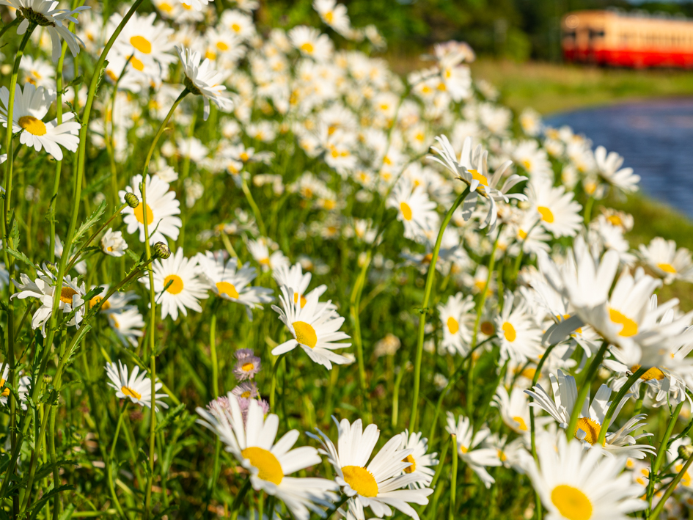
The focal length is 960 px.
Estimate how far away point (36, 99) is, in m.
0.513
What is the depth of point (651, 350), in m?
0.337
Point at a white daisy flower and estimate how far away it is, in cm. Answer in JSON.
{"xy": [311, 322], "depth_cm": 49.8}
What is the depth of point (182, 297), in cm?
55.0
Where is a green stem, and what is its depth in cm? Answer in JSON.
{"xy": [425, 308], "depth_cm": 50.2}
